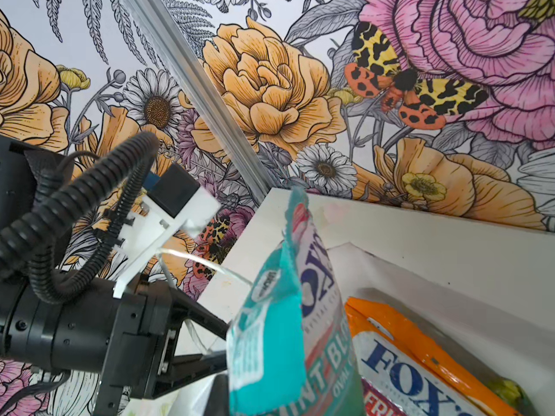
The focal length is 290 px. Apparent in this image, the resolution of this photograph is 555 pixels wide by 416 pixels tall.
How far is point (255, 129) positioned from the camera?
1.929 feet

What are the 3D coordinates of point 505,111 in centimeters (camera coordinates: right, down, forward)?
(22.7, -9.0, 34.3)

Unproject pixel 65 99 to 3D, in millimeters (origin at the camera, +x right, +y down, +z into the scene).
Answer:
(-317, -151, 392)

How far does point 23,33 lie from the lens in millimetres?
347

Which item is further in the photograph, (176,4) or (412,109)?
(176,4)

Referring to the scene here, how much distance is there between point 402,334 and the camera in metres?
0.241

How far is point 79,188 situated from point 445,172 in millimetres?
457

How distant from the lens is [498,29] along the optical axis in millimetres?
295

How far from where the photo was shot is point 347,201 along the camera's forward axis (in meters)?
0.579

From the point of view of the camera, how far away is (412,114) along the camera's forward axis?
1.298 ft

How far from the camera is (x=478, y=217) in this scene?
47.0 centimetres

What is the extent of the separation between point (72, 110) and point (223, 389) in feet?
1.561

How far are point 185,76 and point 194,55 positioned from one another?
0.120ft

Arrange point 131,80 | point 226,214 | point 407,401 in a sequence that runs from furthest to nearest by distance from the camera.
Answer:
point 226,214, point 131,80, point 407,401

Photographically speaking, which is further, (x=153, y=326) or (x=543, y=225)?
(x=543, y=225)

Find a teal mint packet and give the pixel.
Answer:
[271, 354]

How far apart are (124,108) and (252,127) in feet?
0.795

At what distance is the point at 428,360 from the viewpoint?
0.764 ft
